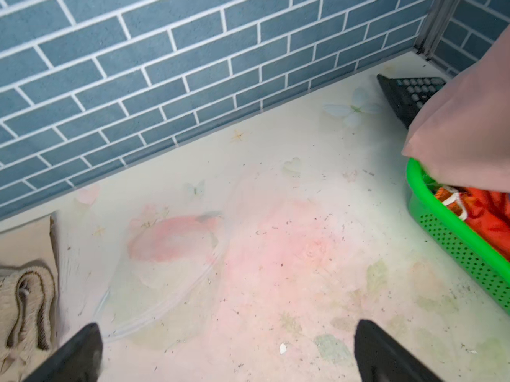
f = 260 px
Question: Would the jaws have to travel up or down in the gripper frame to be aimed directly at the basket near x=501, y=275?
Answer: down

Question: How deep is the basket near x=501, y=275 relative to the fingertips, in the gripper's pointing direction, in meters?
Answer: 0.138

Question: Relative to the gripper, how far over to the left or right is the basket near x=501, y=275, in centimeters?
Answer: right: 29.3

